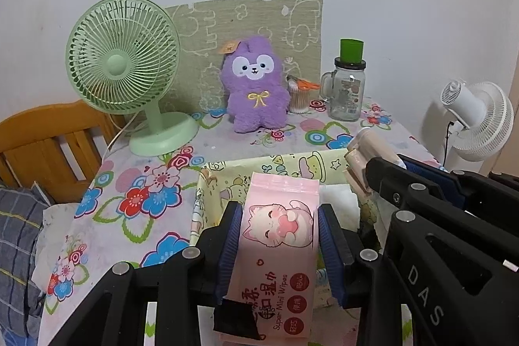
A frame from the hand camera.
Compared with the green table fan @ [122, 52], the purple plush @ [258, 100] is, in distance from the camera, farther.
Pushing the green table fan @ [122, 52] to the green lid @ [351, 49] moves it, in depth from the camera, farther
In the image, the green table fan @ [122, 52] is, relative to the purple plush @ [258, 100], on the left.
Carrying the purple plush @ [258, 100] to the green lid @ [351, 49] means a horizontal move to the right in the frame.
